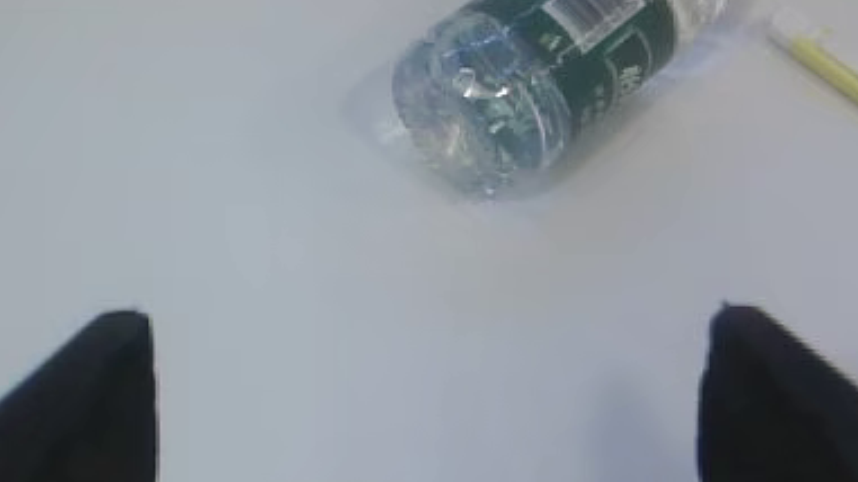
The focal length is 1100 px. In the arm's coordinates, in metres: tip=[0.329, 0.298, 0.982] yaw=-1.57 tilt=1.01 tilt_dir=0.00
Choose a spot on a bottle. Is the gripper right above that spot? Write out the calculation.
Bottle: pixel (552, 43)
Going straight down, the gripper lands: below the image
Gap right in the image ≈ 0.043 m
Gap up in the image ≈ 0.175 m
Image right, in the arm's axes = (cos(yaw), sin(yaw)) = (cos(-1.57), sin(-1.57)) = (0.001, -1.000)
Image up, in the arm's axes = (-sin(yaw), cos(yaw)) = (1.000, 0.001)
Move = gap right * image right + gap up * image up = 0.043 * (0.001, -1.000) + 0.175 * (1.000, 0.001) = (0.175, -0.043) m
Goal = tip + move = (0.329, 0.298) + (0.175, -0.043) = (0.504, 0.255) m
Length of the move = sqrt(0.175^2 + (-0.043)^2) = 0.180 m
Lined up (within 0.02 m)? 0.180 >= 0.02, so no
